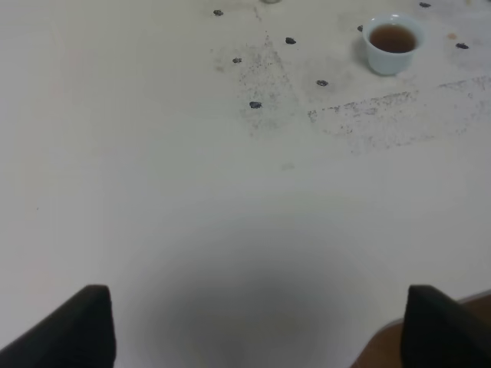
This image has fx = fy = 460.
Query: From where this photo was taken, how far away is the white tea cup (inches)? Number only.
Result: 17.1
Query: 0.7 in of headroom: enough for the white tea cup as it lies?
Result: no
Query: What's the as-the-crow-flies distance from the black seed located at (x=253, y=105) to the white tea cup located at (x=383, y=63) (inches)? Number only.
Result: 5.0
